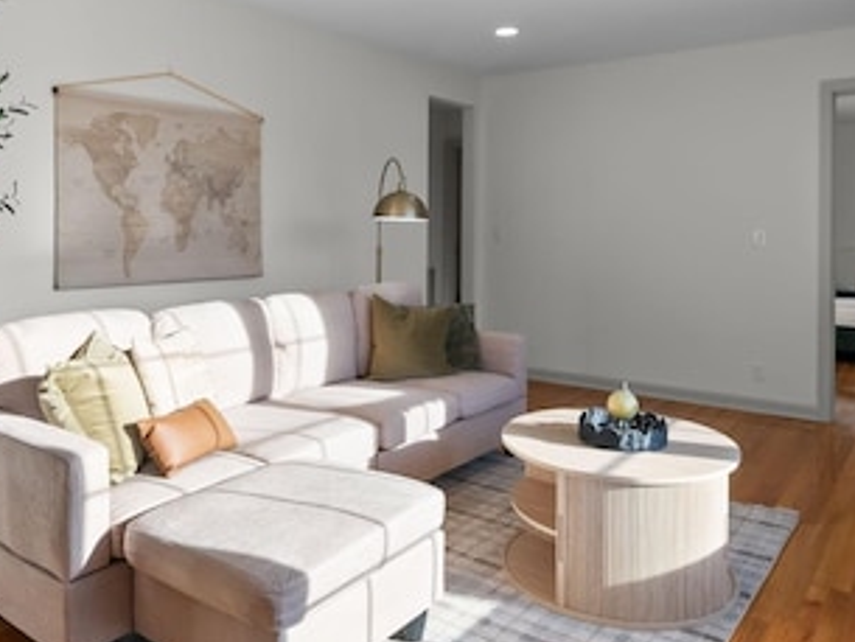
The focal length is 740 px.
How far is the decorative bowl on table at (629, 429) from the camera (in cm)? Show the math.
Endpoints: (578, 427), (668, 434)
Actual span ≈ 32.2 cm
Span in the image = sqrt((668 - 578)^2 + (434 - 427)^2) = 90 px
Depth = focal length * actual span / span in the image = 740 * 32.2 / 90 = 264.8 cm
